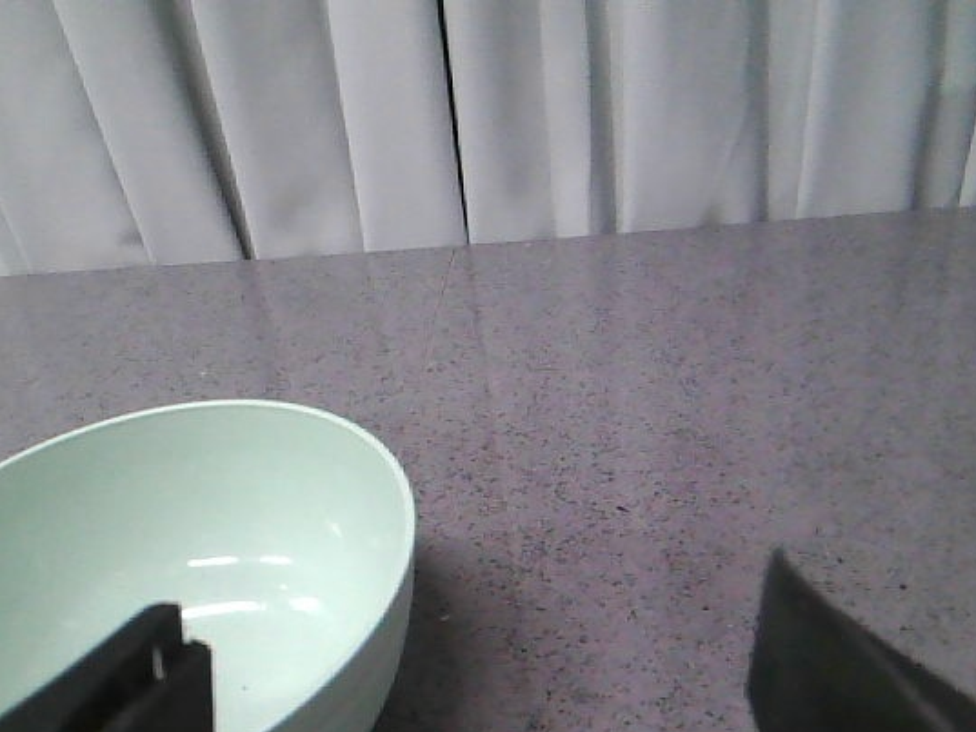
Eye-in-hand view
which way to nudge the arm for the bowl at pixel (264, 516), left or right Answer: Left, no doubt.
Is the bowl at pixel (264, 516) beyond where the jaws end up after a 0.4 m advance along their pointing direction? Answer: nope
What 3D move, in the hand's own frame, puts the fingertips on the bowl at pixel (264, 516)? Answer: It's 0.091 m to the left, 0.111 m down and 0.258 m forward.
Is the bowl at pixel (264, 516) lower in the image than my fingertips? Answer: Nope.
